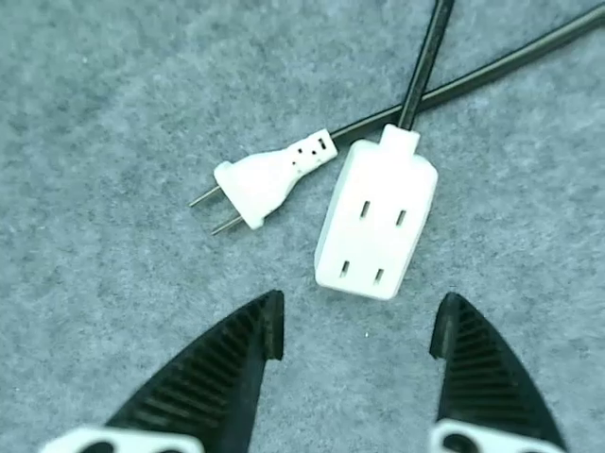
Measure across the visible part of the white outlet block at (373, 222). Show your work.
Real size ≈ 5.9 cm
Opposite edges: (352, 292), (403, 130)
Apparent size = √((403 - 352)² + (292 - 130)²) = 170 px
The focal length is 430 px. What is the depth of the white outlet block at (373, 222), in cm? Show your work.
Distance = focal length × real size / apparent size = 430 × 5.9 / 170 = 14.9 cm
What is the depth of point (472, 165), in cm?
15.6
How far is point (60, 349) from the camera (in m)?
0.199
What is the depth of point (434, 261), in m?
0.173
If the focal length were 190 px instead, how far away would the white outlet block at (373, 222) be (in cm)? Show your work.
Distance = focal length × real size / apparent size = 190 × 5.9 / 170 = 6.6 cm
